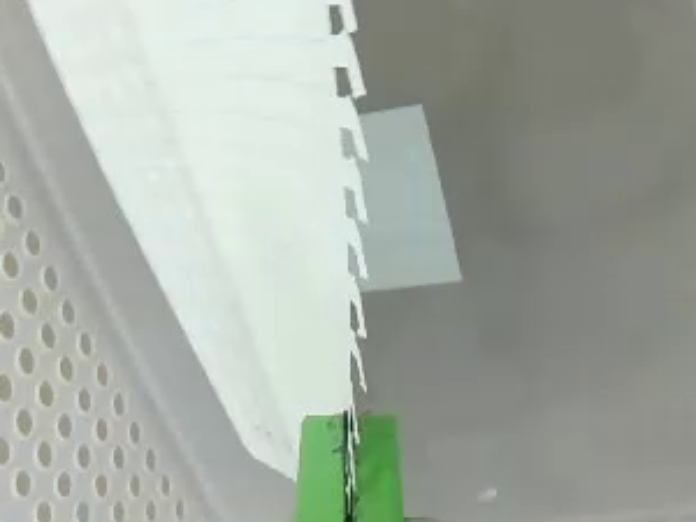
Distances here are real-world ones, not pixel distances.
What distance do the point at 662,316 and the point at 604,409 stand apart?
3.5cm

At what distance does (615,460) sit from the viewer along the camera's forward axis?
24.4 cm

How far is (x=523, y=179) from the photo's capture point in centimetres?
20.3

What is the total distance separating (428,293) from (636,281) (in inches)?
2.19

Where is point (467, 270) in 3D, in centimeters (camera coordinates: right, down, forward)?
(3.1, 0.2, 21.8)

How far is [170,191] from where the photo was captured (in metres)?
0.220

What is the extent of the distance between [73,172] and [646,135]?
154mm

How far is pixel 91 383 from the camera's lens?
245mm

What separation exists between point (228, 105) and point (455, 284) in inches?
2.99

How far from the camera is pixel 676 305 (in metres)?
0.212

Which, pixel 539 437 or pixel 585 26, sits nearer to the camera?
pixel 585 26

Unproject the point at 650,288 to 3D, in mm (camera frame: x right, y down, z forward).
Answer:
(79, 8, 211)

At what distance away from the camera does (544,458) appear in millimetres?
248

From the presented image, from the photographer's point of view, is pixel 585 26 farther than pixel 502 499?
No

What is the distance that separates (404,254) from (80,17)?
0.105m

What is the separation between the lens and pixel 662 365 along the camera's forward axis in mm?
222

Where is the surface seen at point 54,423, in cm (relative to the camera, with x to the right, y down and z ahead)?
(-8.4, 4.7, 23.0)

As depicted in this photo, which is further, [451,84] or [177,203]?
[177,203]

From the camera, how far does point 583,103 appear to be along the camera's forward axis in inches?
7.48

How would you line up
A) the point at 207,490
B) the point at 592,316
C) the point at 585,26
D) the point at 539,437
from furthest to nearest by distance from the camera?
the point at 207,490 → the point at 539,437 → the point at 592,316 → the point at 585,26

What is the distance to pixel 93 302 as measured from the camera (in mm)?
249

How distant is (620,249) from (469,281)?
0.040 m

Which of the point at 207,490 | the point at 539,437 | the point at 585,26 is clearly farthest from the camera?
the point at 207,490
